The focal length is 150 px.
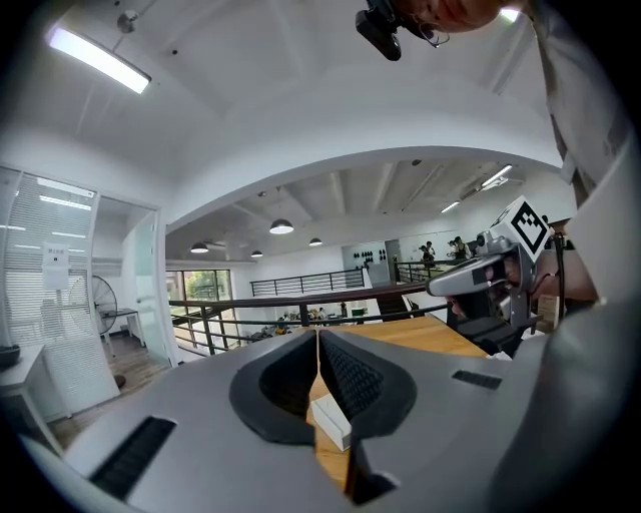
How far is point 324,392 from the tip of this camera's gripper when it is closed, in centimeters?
55.0

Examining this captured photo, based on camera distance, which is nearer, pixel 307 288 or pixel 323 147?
pixel 323 147

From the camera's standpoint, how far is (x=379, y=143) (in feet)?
3.502

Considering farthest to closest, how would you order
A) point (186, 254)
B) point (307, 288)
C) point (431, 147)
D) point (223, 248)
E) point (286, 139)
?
point (307, 288)
point (223, 248)
point (186, 254)
point (286, 139)
point (431, 147)

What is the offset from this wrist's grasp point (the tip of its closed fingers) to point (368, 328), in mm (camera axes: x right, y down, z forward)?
(341, 437, 843)

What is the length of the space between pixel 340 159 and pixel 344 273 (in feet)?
20.551

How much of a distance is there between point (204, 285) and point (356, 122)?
7109mm

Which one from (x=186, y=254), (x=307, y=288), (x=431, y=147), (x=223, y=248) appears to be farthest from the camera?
(x=307, y=288)

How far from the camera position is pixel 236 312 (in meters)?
6.370

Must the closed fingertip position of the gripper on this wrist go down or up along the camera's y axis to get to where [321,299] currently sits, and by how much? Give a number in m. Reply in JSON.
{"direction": "down", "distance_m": 0.293}

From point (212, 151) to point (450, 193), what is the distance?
7200 millimetres

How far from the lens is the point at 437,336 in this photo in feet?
2.049

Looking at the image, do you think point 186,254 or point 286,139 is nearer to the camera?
point 286,139

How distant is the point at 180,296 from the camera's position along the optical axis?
13.442ft

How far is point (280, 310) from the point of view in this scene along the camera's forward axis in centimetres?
920.3

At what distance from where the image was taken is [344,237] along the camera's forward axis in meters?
6.759

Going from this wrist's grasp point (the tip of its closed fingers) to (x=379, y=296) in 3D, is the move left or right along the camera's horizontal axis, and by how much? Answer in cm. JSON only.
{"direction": "right", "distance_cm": 47.2}

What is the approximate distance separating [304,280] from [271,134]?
21.007 ft

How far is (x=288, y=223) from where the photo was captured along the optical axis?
298.0 centimetres

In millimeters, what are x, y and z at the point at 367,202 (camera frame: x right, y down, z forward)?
(1949, -2141, 5560)

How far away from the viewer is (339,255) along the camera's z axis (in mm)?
7090

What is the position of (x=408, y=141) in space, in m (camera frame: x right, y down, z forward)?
(0.791, -1.010, 1.004)

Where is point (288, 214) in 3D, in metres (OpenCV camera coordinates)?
(-1.072, -1.596, 5.488)

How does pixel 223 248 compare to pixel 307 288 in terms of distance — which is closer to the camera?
pixel 223 248

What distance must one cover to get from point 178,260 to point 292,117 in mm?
4769

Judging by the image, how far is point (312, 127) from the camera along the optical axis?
122.8 cm

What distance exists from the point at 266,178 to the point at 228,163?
2.196ft
